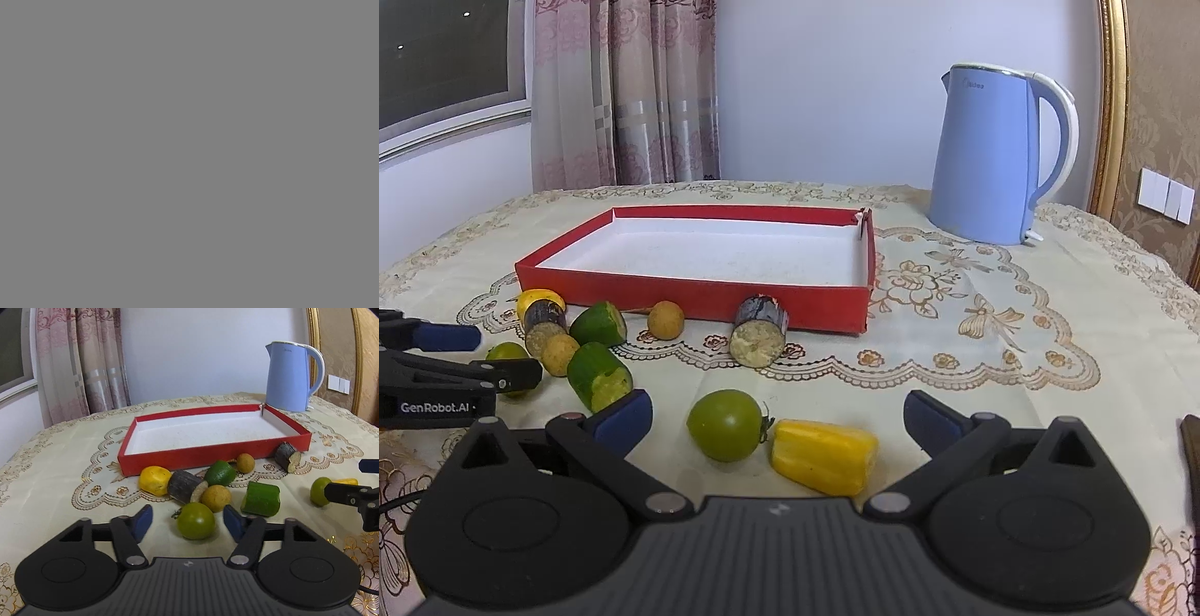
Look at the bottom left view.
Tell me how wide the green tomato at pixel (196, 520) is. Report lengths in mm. Somewhere near 35 mm.
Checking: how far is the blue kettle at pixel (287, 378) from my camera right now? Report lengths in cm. 43.8 cm or so.
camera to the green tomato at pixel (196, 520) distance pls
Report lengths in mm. About 145 mm.
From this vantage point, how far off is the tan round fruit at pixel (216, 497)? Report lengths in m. 0.176 m, roughly.
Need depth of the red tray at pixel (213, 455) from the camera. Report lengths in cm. Maybe 23.8 cm.
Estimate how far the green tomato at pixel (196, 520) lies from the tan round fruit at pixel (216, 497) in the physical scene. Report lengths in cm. Roughly 4.0 cm.
